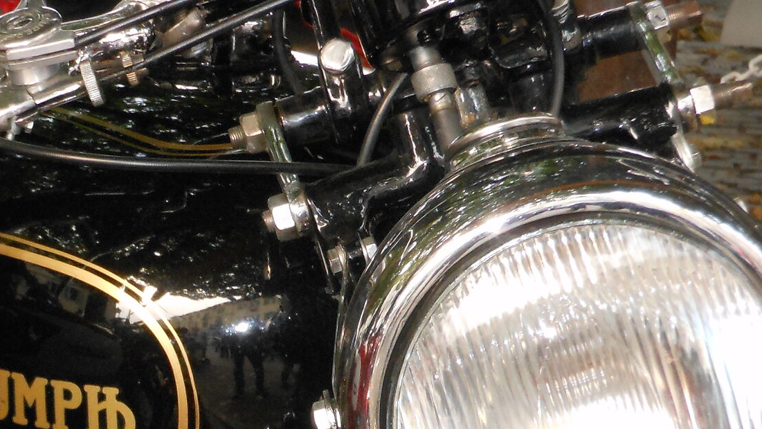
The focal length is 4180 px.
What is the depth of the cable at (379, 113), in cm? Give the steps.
Edges: (401, 73), (358, 166)
Real size ~ 4.8 cm
Size in the image = sqrt((401 - 358)**2 + (166 - 73)**2) = 102 px
Distance from the camera = focal length * real size / size in the image = 4180 * 4.8 / 102 = 196.7 cm
